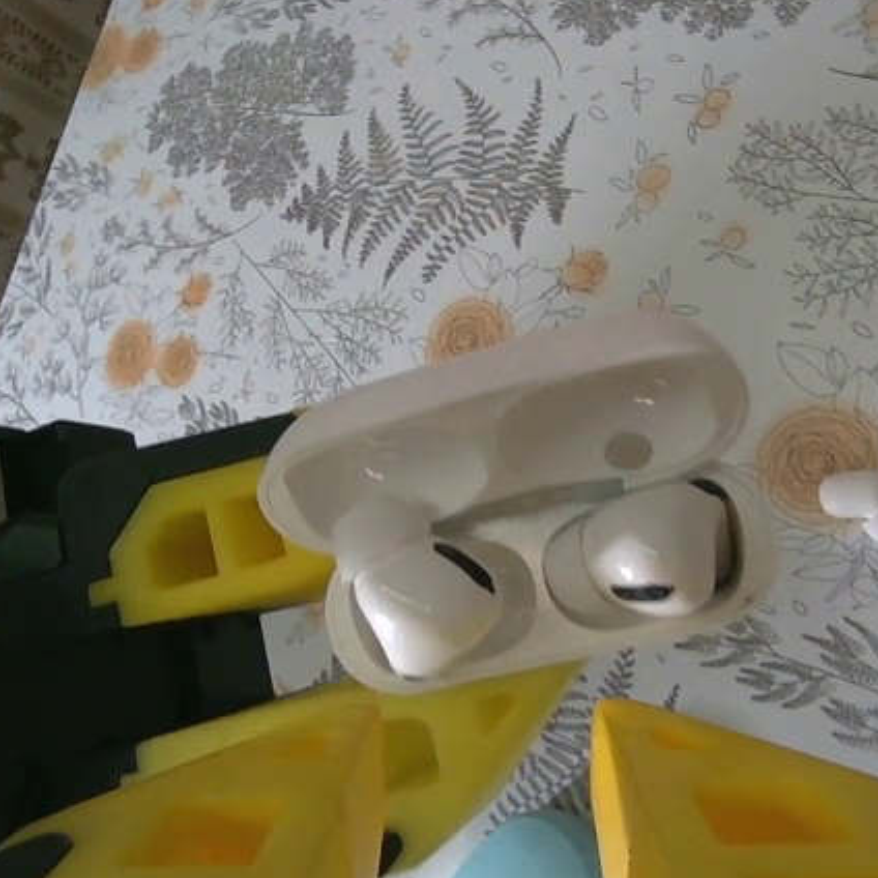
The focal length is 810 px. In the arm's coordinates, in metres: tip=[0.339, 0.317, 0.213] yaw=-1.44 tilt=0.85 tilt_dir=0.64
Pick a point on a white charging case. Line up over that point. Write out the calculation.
White charging case: at (510, 435)
Spot straight below the gripper: (556, 730)
Error right in the image ~ 0.007 m (as if seen from straight overhead; perspective puts the point's pixel left of the landing spot)
Error up in the image ~ 0.034 m
Image right, in the arm's axes = (cos(yaw), sin(yaw)) = (cos(-1.44), sin(-1.44)) = (0.130, -0.991)
Image up, in the arm's axes = (-sin(yaw), cos(yaw)) = (0.991, 0.130)
Move = error right * image right + error up * image up = 0.007 * (0.130, -0.991) + 0.034 * (0.991, 0.130) = (0.035, -0.003) m
New position = tip + move = (0.339, 0.317) + (0.035, -0.003) = (0.374, 0.314) m
Length of the move = sqrt(0.035**2 + (-0.003)**2) = 0.035 m
Lined up already (within 0.02 m)? 0.035 >= 0.02, so no
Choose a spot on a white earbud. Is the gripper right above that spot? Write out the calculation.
White earbud: at (427, 601)
Spot straight below the gripper: (556, 730)
Error right in the image ~ -0.003 m
Error up in the image ~ 0.017 m
Image right, in the arm's axes = (cos(yaw), sin(yaw)) = (cos(-1.44), sin(-1.44)) = (0.130, -0.991)
Image up, in the arm's axes = (-sin(yaw), cos(yaw)) = (0.991, 0.130)
Move = error right * image right + error up * image up = -0.003 * (0.130, -0.991) + 0.017 * (0.991, 0.130) = (0.016, 0.005) m
New position = tip + move = (0.339, 0.317) + (0.016, 0.005) = (0.355, 0.322) m
Length of the move = sqrt(0.016**2 + 0.005**2) = 0.017 m
Lined up (within 0.02 m)? 0.017 < 0.02, so yes
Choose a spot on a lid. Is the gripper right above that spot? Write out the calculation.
Lid: at (626, 402)
Spot straight below the gripper: (556, 730)
Error right in the image ~ 0.019 m
Error up in the image ~ 0.038 m
Image right, in the arm's axes = (cos(yaw), sin(yaw)) = (cos(-1.44), sin(-1.44)) = (0.130, -0.991)
Image up, in the arm's axes = (-sin(yaw), cos(yaw)) = (0.991, 0.130)
Move = error right * image right + error up * image up = 0.019 * (0.130, -0.991) + 0.038 * (0.991, 0.130) = (0.040, -0.014) m
New position = tip + move = (0.339, 0.317) + (0.040, -0.014) = (0.379, 0.303) m
Length of the move = sqrt(0.040**2 + (-0.014)**2) = 0.042 m
Lined up (within 0.02 m)? 0.042 >= 0.02, so no
